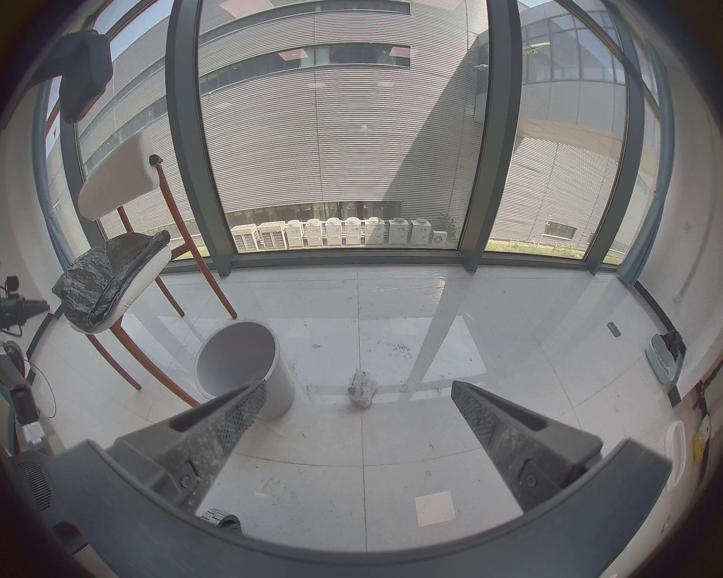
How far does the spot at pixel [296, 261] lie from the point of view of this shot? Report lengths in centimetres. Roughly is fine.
107
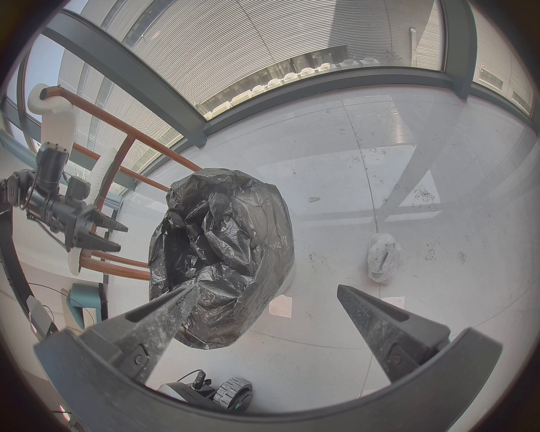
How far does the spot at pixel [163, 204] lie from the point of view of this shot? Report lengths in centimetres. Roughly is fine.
81
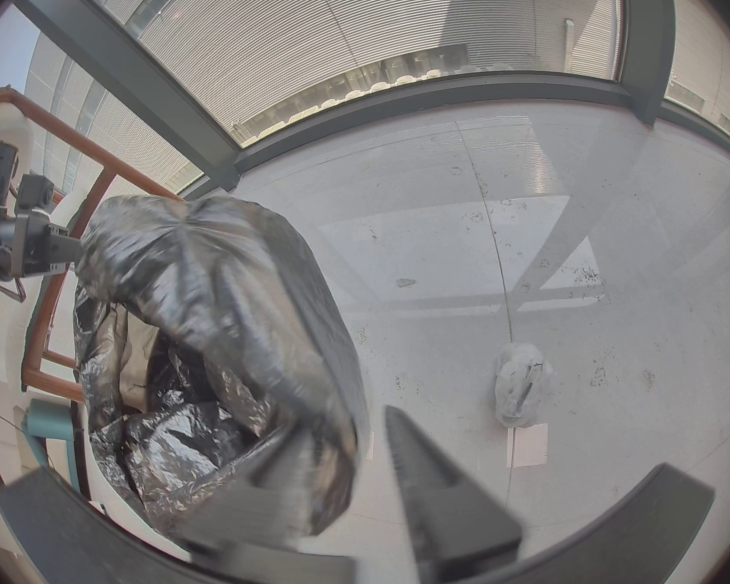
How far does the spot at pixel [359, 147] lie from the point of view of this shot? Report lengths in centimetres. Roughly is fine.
55
